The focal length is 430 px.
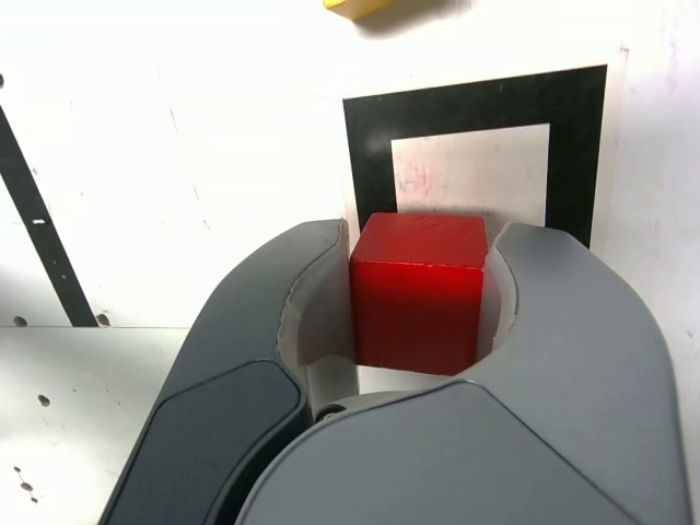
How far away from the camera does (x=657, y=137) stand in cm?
15.7

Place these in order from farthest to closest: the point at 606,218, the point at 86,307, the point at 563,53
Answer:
the point at 86,307, the point at 606,218, the point at 563,53

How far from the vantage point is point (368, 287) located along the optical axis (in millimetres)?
124

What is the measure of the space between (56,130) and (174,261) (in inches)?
3.32

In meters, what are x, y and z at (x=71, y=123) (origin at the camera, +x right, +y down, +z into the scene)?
(-0.133, -0.068, 0.204)

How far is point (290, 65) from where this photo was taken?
0.567 feet

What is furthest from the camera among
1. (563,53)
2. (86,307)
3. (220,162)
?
(86,307)

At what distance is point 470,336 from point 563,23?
0.380ft

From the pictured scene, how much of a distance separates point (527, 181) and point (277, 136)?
10.7cm

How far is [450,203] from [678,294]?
104 millimetres

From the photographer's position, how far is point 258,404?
0.068m

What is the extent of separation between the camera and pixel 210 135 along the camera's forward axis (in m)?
0.192

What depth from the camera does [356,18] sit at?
0.522 ft

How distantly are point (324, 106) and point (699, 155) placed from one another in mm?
144

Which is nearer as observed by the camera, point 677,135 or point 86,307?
point 677,135

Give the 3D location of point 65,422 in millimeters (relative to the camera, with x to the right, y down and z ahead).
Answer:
(-204, 116, 306)

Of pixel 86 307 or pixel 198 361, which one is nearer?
pixel 198 361

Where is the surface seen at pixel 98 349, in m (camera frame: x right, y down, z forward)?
(-0.156, 0.054, 0.266)

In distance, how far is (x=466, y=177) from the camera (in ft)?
0.581

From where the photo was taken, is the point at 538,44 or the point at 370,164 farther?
the point at 370,164

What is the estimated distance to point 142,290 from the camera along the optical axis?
0.238m

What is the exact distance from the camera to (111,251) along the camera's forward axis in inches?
9.12
